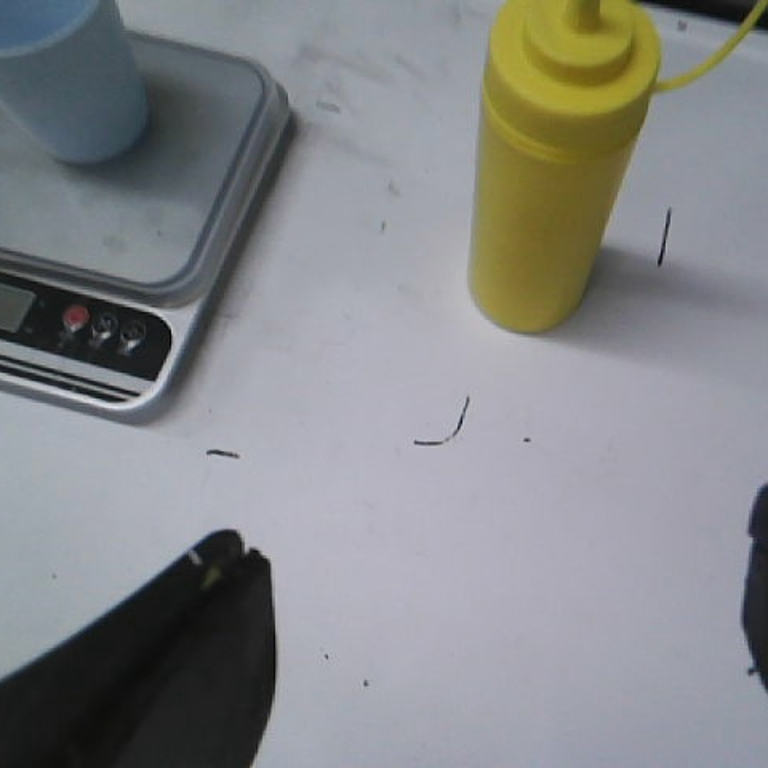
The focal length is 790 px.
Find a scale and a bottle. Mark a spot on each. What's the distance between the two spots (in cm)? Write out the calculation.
Scale: at (106, 256), depth ≈ 37.6 cm
Bottle: at (573, 64), depth ≈ 26.0 cm
Gap across the image ≈ 21.4 cm
Depth gap = 37.6 − 26.0 = 11.6 cm
Distance = √(gap across the image² + depth gap²) = √(21.4² + 11.6²) = 24.3 cm
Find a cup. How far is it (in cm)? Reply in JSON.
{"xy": [56, 56], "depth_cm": 32.1}
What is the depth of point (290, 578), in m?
0.36
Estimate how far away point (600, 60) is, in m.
0.26
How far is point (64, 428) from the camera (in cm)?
37.8
